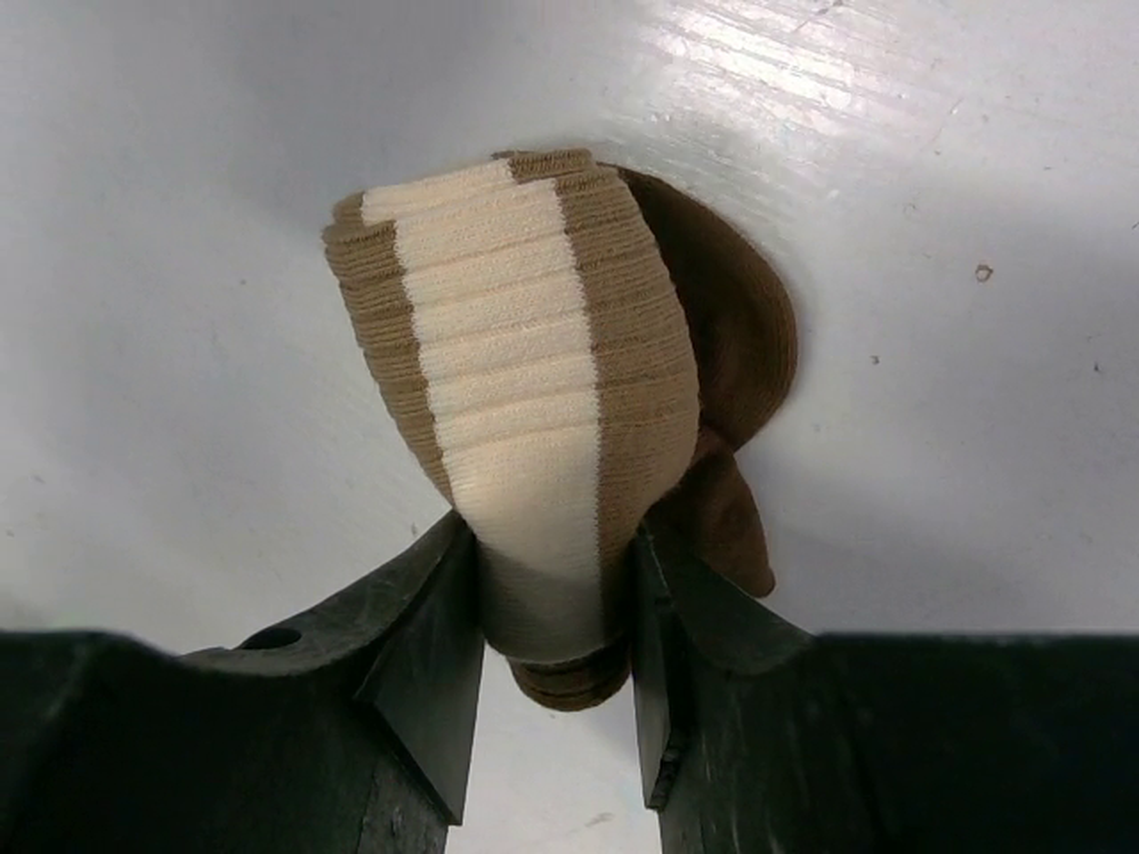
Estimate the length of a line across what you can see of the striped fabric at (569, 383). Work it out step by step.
True size ≈ 4.6 cm
Edge pixels: (413, 449), (687, 334)
Apparent size = √((687 − 413)² + (449 − 334)²) = 297 px
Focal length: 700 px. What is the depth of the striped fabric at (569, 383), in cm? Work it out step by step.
Depth = focal length × true size ÷ apparent size = 700 × 4.6 ÷ 297 = 10.8 cm
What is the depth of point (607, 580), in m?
0.116
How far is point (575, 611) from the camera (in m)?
0.117
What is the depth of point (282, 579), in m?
0.210
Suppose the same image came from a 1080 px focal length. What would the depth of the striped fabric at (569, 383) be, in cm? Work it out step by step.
Depth = focal length × true size ÷ apparent size = 1080 × 4.6 ÷ 297 = 16.7 cm
